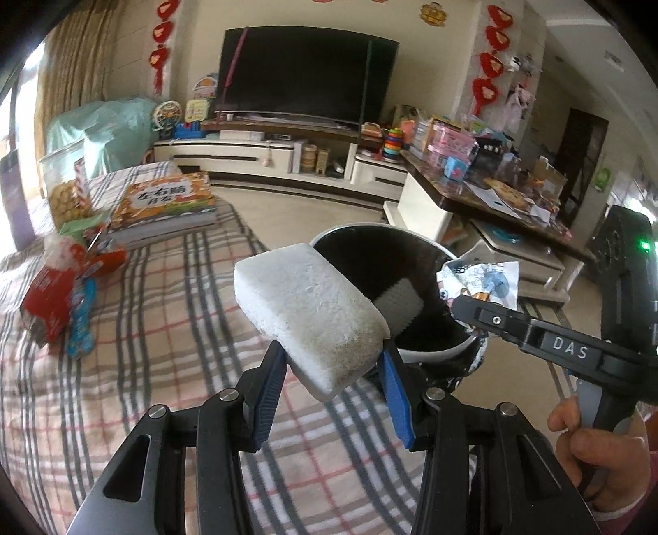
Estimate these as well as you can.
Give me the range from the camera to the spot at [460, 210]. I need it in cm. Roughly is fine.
77 cm.
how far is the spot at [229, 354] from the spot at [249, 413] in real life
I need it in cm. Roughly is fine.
13 cm.
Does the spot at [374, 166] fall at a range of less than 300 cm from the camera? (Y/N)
Y.
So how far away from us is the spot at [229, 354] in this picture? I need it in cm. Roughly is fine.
18 cm.
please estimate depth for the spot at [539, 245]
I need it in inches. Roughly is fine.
41 in.
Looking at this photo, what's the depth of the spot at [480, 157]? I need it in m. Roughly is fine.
1.06 m.
